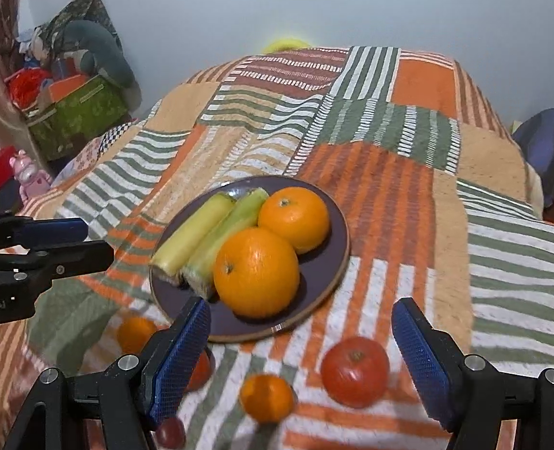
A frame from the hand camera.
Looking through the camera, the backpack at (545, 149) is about eight hundred thirty-one millimetres away.
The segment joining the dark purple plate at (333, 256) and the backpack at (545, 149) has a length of one thousand two hundred fifty-three millimetres.
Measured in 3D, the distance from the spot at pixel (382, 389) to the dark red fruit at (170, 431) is one hundred forty-four millimetres.
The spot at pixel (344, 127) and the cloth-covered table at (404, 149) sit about ninety-two millimetres from each other.
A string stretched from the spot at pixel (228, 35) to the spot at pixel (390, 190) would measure one thousand two hundred twenty-two millimetres.
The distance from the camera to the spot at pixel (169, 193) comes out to three hundred seventy-three millimetres.
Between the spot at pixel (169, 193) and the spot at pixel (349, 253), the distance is two hundred forty-four millimetres.
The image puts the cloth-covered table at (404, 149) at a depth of three hundred fifty-seven millimetres.
